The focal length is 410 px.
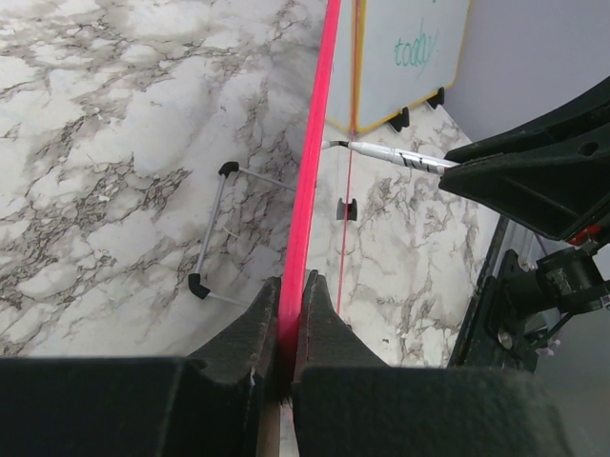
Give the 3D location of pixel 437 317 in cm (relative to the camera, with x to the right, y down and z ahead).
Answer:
(17.6, 11.8, 54.0)

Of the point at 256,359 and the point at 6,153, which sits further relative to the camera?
the point at 6,153

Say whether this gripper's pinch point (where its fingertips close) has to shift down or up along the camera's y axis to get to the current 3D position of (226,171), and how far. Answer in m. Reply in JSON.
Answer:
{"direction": "up", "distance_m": 0.080}

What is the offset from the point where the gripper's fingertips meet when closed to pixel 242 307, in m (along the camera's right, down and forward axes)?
(-0.055, 0.054, 0.239)

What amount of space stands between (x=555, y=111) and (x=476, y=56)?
0.613 m

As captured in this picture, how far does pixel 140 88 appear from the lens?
42.8cm

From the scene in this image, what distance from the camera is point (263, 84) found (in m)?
0.536

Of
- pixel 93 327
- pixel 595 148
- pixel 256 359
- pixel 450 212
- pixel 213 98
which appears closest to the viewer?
pixel 256 359

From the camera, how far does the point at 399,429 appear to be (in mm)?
32

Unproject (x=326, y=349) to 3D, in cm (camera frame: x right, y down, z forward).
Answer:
(0.4, 2.5, 8.3)

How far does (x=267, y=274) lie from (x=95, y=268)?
0.513 feet

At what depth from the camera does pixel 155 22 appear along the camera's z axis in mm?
477

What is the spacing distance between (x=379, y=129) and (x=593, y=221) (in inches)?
17.58

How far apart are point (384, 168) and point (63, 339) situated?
46.1cm

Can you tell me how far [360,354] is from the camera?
8.2 cm

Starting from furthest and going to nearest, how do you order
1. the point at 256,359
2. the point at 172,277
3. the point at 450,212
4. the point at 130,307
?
the point at 450,212, the point at 172,277, the point at 130,307, the point at 256,359

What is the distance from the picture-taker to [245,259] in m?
0.412

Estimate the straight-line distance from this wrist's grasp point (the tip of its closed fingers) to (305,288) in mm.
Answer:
19

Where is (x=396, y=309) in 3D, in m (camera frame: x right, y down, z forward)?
(0.112, 0.100, 0.502)

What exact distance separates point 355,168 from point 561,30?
0.448 metres

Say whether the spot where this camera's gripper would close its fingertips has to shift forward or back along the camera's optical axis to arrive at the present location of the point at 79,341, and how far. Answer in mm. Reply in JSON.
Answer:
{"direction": "forward", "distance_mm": 156}

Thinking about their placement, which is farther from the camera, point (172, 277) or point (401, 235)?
point (401, 235)

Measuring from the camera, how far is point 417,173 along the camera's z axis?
656 mm

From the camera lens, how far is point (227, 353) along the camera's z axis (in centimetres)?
8.1

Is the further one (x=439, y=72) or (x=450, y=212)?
(x=439, y=72)

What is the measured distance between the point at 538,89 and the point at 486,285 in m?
0.392

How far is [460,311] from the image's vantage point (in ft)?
1.880
